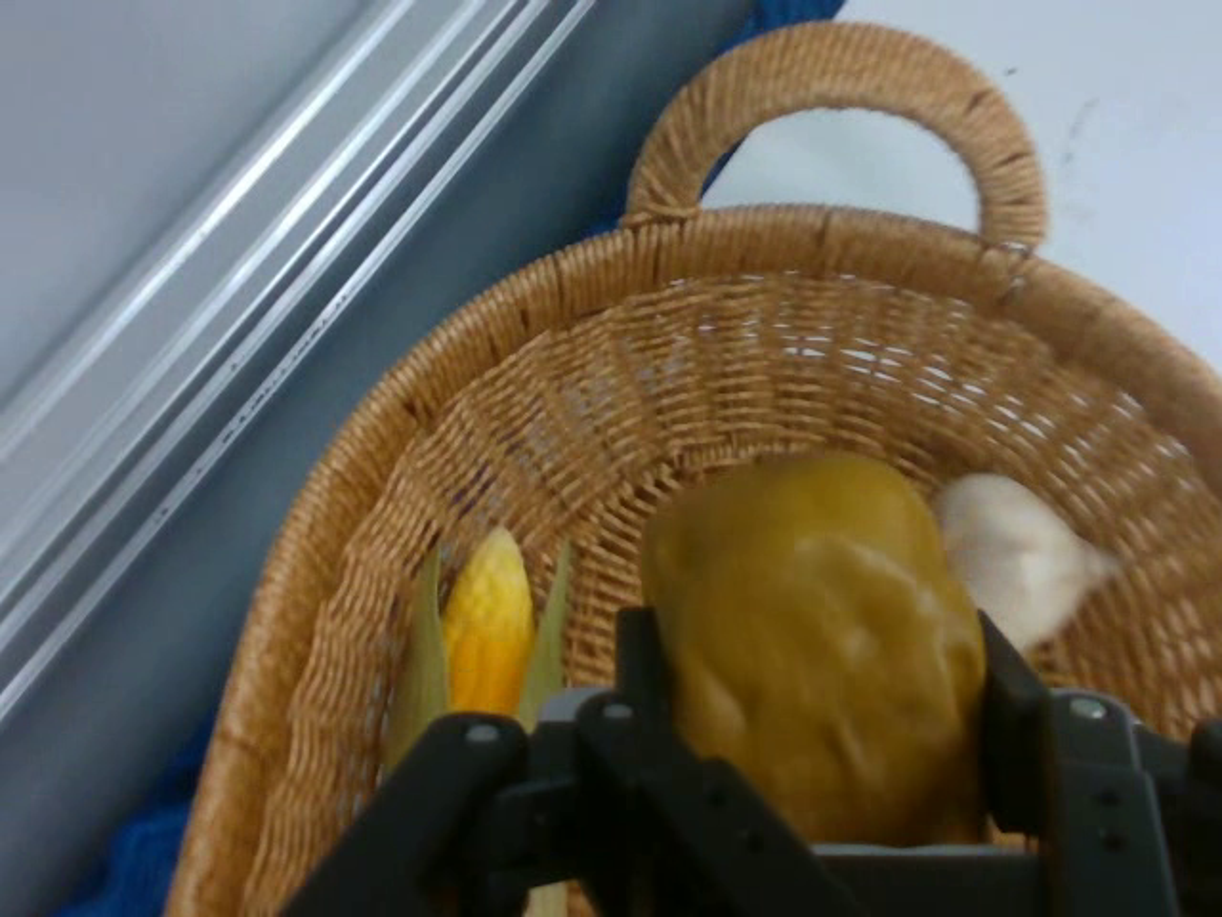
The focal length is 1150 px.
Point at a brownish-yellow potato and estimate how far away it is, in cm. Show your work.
Position in the image: (821, 640)
Endpoints: (668, 660), (983, 643)
Size in the image = sqrt((983 - 668)**2 + (660 - 643)**2) = 315 px
Real size ~ 4.2 cm
Distance from the camera = focal length * real size / size in the image = 1150 * 4.2 / 315 = 15.3 cm
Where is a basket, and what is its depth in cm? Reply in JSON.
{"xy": [631, 383], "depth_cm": 36.7}
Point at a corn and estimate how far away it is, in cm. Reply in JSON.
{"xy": [491, 619], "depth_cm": 33.7}
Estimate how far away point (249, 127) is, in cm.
44.1
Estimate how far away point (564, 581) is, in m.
0.352
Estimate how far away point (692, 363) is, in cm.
36.8
